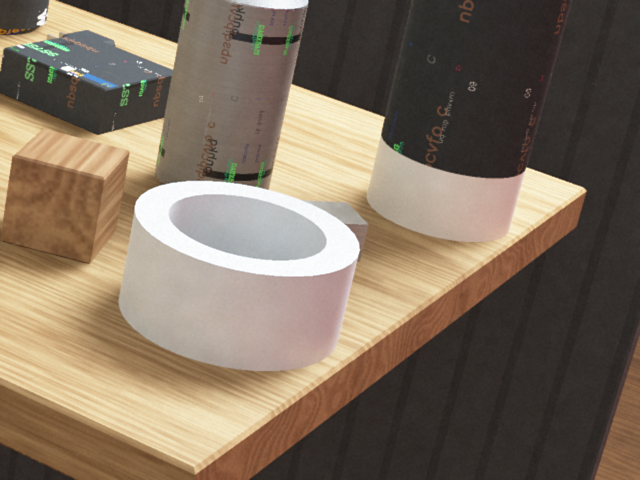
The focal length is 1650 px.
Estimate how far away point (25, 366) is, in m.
0.704
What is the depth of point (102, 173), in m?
0.800
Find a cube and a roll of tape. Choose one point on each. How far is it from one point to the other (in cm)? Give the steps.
Cube: pixel (64, 195), depth ≈ 80.2 cm
Roll of tape: pixel (234, 291), depth ≈ 72.8 cm
Gap across the image ≈ 9.7 cm
Depth gap = 80.2 - 72.8 = 7.4 cm
Straight-line distance = √(gap across the image² + depth gap²) = √(9.7² + 7.4²) = 12.2 cm
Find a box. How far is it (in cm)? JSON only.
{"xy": [86, 82], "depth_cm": 98.2}
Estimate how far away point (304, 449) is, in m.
1.566
